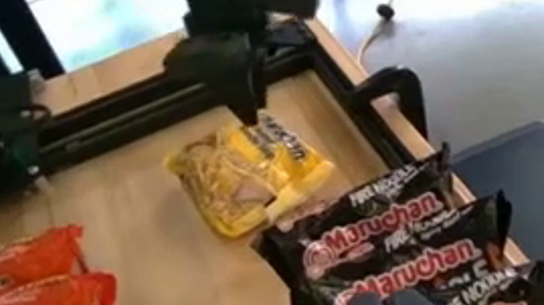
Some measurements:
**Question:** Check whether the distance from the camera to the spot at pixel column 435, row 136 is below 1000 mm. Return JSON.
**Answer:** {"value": false}

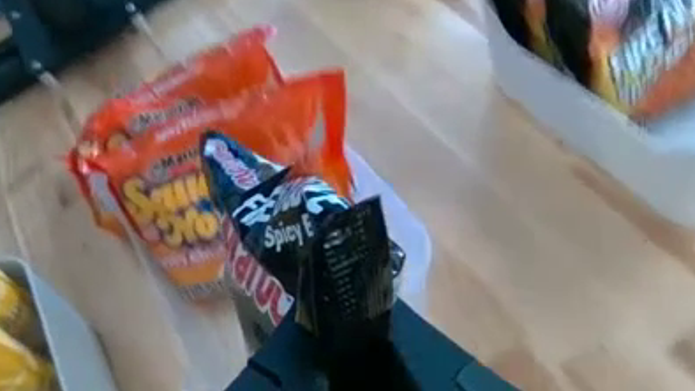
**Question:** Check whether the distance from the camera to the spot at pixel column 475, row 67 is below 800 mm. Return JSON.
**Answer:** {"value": true}

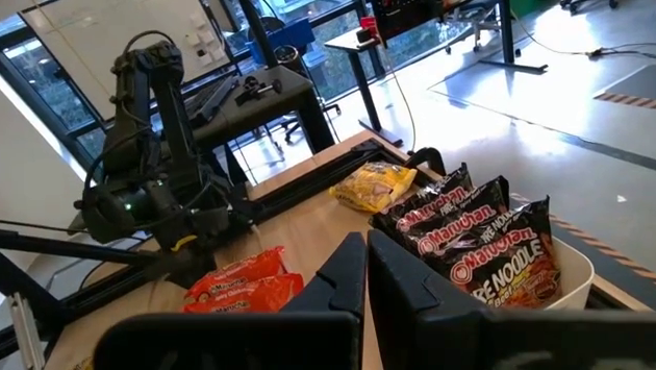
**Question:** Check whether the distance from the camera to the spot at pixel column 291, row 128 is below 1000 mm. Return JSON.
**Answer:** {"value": false}

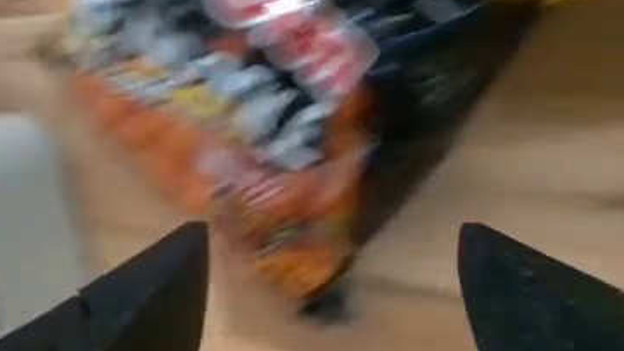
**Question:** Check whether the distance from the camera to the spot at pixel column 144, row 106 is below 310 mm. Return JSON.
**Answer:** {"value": true}

